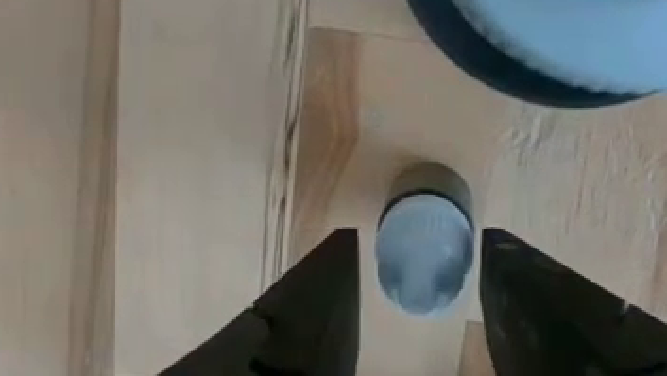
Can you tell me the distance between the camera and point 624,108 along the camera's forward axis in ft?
0.409

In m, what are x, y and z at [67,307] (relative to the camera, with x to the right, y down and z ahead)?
(-0.069, 0.031, 0.164)

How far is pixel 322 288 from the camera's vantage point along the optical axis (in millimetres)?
81

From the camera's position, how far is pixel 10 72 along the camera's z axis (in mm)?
149

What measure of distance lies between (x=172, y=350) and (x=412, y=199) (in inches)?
3.33

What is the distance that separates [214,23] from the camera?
137 mm

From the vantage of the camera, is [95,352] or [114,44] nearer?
[114,44]

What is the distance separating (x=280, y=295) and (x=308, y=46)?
0.230 ft

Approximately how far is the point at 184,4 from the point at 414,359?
10.0 centimetres

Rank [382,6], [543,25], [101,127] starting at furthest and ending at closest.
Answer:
[101,127], [382,6], [543,25]

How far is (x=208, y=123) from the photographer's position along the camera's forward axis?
0.469ft

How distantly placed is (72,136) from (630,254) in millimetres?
133

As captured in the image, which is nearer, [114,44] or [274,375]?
[274,375]

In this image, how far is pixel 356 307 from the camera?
93 mm

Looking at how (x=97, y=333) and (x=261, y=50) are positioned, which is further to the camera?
(x=97, y=333)

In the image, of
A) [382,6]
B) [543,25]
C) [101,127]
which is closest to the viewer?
[543,25]

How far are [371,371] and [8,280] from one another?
0.098 meters

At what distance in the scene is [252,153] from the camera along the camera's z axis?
0.143 m

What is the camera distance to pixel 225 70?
0.139 metres

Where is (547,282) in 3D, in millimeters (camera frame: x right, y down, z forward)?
(29, 13, 81)

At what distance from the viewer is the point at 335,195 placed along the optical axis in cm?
14.2

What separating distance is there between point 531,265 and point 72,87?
0.114 meters

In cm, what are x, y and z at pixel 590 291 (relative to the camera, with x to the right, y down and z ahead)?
(3.3, 1.3, 7.8)
